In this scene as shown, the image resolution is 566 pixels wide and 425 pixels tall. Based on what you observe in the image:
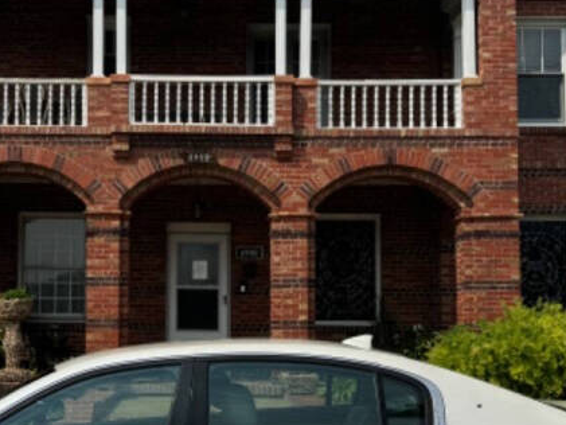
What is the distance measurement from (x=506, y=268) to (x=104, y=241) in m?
5.92

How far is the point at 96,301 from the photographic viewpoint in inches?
516

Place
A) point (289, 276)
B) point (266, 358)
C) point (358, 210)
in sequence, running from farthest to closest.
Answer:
1. point (358, 210)
2. point (289, 276)
3. point (266, 358)

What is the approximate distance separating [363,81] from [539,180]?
4337 millimetres

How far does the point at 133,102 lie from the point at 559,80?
7712 mm

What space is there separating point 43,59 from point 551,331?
30.9 ft

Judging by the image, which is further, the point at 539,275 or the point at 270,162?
the point at 539,275

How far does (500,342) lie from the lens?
36.2 ft

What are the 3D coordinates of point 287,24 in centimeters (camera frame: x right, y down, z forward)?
(4, -318, 1584)

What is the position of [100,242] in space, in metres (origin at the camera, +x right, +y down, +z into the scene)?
(-2.71, 0.44, 13.26)

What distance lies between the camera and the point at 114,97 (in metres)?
13.4

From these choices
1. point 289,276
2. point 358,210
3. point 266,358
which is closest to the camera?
point 266,358

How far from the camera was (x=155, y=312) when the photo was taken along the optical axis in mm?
15532

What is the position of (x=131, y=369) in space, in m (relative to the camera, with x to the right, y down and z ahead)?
(-0.70, 0.72, 4.11)

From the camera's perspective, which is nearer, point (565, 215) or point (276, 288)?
point (276, 288)

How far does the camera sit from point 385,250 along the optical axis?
1613 cm

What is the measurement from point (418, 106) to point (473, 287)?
3.54 m

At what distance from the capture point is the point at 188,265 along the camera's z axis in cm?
1581

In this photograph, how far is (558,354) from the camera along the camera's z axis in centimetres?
1088

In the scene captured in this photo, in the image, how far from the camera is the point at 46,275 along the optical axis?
51.0 feet

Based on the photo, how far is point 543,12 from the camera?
1676 centimetres

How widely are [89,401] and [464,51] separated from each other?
1145 centimetres

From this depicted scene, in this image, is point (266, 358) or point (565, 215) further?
point (565, 215)
